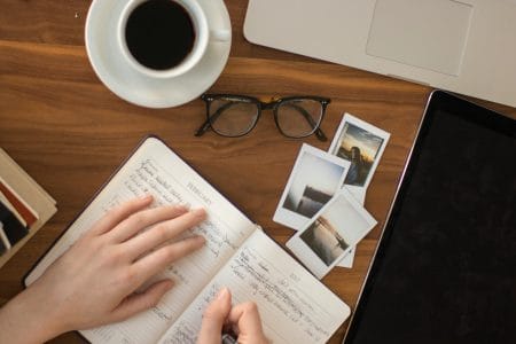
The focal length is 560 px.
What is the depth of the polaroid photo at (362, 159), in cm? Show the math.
Edge pixels: (388, 131), (360, 201)
Actual size ≈ 11.6 cm
Size in the image = √((388 - 360)² + (201 - 131)²) = 75 px
Distance = focal length · actual size / size in the image = 560 · 11.6 / 75 = 86.6 cm
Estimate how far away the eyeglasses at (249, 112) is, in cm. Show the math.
Edge pixels: (205, 114), (323, 117)
Actual size ≈ 17.4 cm
Size in the image = √((323 - 205)² + (117 - 114)²) = 118 px
Distance = focal length · actual size / size in the image = 560 · 17.4 / 118 = 82.6 cm
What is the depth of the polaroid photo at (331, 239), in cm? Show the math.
Edge pixels: (301, 263), (361, 204)
Actual size ≈ 12.9 cm
Size in the image = √((361 - 301)² + (263 - 204)²) = 84 px
Distance = focal length · actual size / size in the image = 560 · 12.9 / 84 = 86.0 cm
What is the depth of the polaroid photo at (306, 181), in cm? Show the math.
Edge pixels: (327, 152), (295, 230)
Actual size ≈ 12.8 cm
Size in the image = √((327 - 295)² + (230 - 152)²) = 84 px
Distance = focal length · actual size / size in the image = 560 · 12.8 / 84 = 85.3 cm
